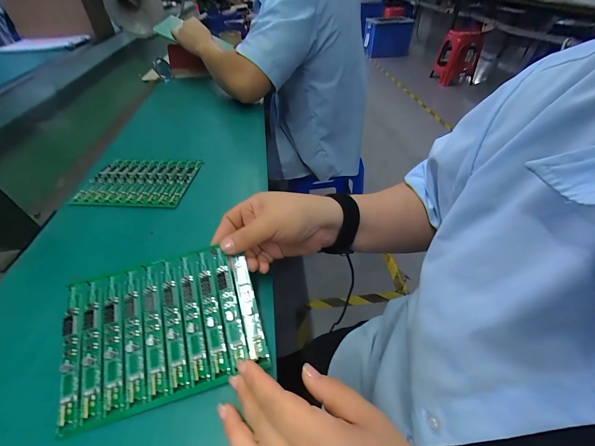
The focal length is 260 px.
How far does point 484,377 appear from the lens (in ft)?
0.556

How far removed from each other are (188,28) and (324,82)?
0.384 m

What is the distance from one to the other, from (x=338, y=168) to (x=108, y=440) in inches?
33.00

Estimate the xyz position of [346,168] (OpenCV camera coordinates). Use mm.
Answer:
(171, -191, 921)

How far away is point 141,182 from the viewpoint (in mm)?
414

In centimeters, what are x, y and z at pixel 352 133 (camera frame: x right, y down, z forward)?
(18.2, -29.5, 87.5)

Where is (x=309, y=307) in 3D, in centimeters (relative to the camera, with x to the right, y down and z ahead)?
(4.8, 34.5, 108.1)

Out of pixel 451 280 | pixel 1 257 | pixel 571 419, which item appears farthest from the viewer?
pixel 1 257

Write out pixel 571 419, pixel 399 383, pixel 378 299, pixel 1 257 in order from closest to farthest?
pixel 571 419 → pixel 399 383 → pixel 1 257 → pixel 378 299

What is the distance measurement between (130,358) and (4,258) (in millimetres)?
240

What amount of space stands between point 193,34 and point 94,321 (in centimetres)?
74.9

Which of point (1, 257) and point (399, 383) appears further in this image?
point (1, 257)

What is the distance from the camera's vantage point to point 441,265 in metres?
0.235

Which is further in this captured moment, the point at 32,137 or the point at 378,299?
the point at 32,137

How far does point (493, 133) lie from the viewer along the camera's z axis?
21.2 cm

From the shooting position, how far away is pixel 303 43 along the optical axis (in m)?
0.647

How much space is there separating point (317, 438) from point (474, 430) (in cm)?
10.3

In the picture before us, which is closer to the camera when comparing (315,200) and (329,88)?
(315,200)

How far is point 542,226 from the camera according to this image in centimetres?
16.4

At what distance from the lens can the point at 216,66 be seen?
61.0cm

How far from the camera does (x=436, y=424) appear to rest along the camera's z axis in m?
0.183

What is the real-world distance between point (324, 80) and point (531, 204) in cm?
63.8

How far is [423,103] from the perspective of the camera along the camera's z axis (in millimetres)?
2477
